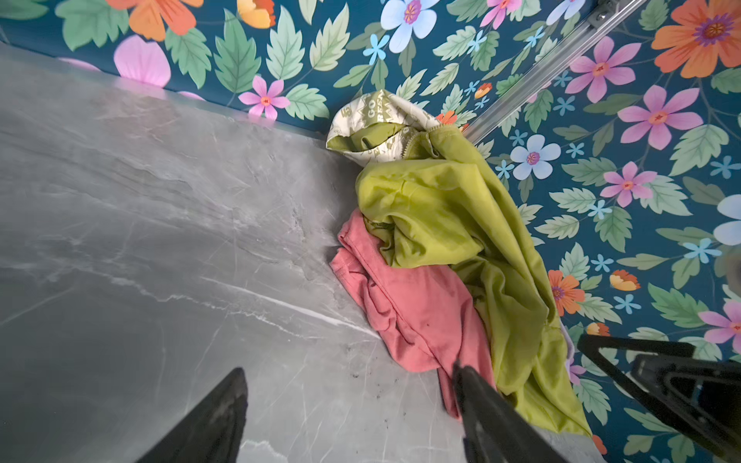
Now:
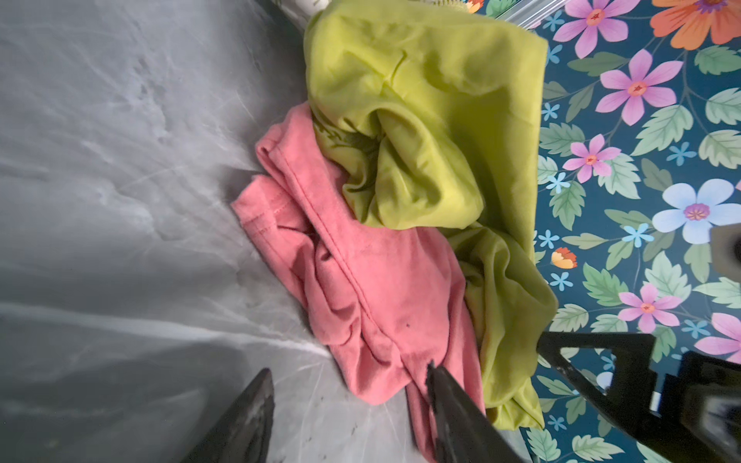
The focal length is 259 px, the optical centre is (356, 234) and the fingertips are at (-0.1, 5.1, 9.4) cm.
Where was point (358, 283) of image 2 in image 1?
[392, 298]
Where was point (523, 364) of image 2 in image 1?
[525, 355]
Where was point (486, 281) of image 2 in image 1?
[487, 297]
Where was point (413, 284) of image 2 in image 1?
[429, 300]
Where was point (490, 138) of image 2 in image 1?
[468, 207]
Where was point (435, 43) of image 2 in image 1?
[417, 175]
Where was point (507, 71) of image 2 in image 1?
[457, 181]
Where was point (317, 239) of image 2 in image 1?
[368, 276]
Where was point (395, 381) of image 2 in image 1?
[426, 362]
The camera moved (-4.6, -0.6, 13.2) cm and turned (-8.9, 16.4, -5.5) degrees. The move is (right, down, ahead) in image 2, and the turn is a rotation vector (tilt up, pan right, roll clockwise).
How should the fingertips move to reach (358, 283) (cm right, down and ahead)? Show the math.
Same point in image 1: (392, 298)
Lens distortion: small
With the camera's turn undone = (392, 298) rotated by (8.9, -16.4, 5.5) degrees = (313, 256)
Parallax in x = 313 − 358 = -45 px
Pixels from centre = 313 − 356 = -43 px
Depth = (focal length × move right − pixels from centre × move ahead) ÷ parallax = (259 × (-4.6) − (-43) × 13.2) ÷ (-45) = (-1191.4 − (-567.6)) ÷ (-45) = -623.8 ÷ (-45) = 13.9 cm
Right of the camera ≈ 0.1 cm
Down from the camera ≈ 2.4 cm
From the fingertips = (right, down, depth) − fingertips = (0.1, 2.4, 13.9) − (-0.1, 5.1, 9.4) = (0.2, -2.7, 4.5) cm
Between the fingers? no
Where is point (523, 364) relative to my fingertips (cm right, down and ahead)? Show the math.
Same point in image 1: (525, 355)
Lens distortion: small
With the camera's turn undone = (525, 355) rotated by (8.9, -16.4, 5.5) degrees = (420, 307)
Parallax in x = 420 − 523 = -103 px
Pixels from centre = 420 − 356 = 64 px
Depth = (focal length × move right − pixels from centre × move ahead) ÷ parallax = (259 × (-4.6) − 64 × 13.2) ÷ (-103) = (-1191.4 − 844.8) ÷ (-103) = -2036.2 ÷ (-103) = 19.8 cm
Right of the camera ≈ 12.9 cm
Down from the camera ≈ 9.3 cm
From the fingertips = (right, down, depth) − fingertips = (12.9, 9.3, 19.8) − (-0.1, 5.1, 9.4) = (13.0, 4.2, 10.4) cm
Between the fingers? no
